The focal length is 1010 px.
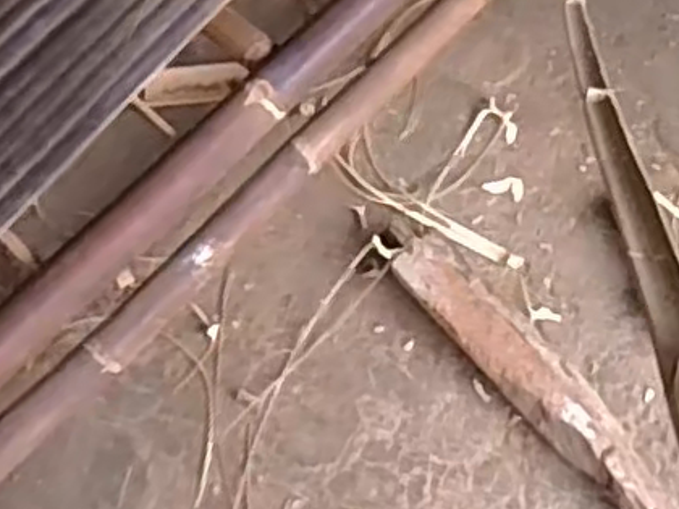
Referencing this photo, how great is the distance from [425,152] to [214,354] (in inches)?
17.01

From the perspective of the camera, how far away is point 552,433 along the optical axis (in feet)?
4.45

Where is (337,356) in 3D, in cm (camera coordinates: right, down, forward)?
(0.2, 14.2, 149.1)

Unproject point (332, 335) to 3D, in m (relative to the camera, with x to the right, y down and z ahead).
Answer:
(-0.005, 0.114, 1.505)

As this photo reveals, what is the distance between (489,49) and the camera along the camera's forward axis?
5.211 feet

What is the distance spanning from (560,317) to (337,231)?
0.36 metres

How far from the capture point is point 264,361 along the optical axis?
4.950ft

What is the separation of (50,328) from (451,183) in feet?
2.00

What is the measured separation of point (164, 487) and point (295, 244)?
376 mm

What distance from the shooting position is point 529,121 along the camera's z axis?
156.7 cm

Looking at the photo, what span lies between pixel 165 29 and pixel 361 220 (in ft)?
1.44

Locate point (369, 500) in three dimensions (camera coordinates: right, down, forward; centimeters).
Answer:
(4.7, 32.5, 141.1)

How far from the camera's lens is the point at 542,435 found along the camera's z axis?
1383 millimetres

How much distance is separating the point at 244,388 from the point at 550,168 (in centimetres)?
55.6

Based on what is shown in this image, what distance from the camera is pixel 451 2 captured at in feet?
4.92

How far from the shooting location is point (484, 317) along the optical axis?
1.42m

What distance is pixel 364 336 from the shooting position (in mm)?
1493

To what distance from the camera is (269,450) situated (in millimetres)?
1460
